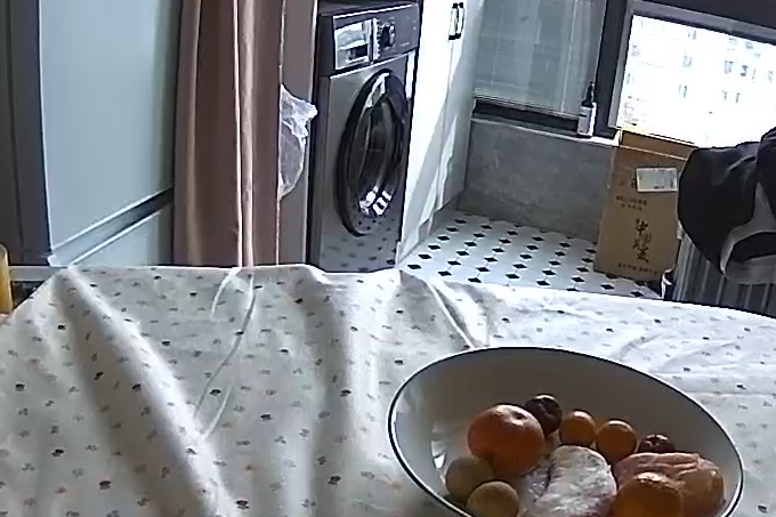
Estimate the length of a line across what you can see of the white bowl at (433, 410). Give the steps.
Real span ≈ 20.7 cm
Edge pixels: (389, 414), (736, 500)
Apparent span = sqrt((736 - 389)^2 + (500 - 414)^2) = 357 px
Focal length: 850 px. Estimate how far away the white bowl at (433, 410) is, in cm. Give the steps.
Depth = focal length * real span / apparent span = 850 * 20.7 / 357 = 49.3 cm
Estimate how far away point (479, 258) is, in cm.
276.4
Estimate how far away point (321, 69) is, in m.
1.797
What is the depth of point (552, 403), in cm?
54.0
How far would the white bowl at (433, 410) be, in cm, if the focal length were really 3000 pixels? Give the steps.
Depth = focal length * real span / apparent span = 3000 * 20.7 / 357 = 173.9 cm
